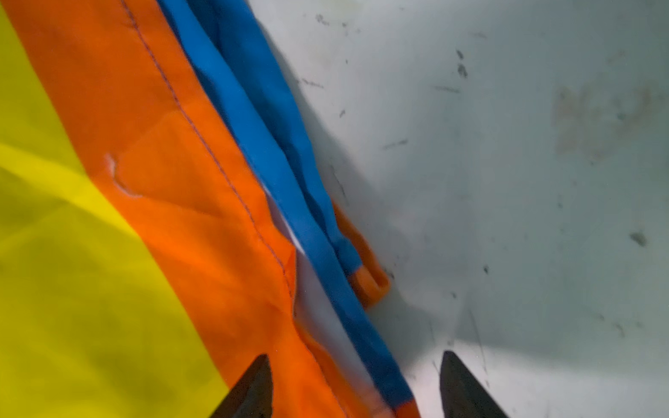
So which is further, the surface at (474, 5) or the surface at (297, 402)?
The more distant is the surface at (297, 402).

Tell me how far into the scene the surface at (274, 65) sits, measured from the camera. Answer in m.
0.11 m.

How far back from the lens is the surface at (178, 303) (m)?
0.11 m, roughly.

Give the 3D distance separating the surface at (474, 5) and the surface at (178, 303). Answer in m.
Just about 0.14 m.

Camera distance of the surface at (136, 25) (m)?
Somewhere near 0.10 m.

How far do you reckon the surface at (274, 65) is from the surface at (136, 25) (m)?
Just about 0.05 m.

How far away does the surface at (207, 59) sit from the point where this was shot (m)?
0.10 m, roughly.

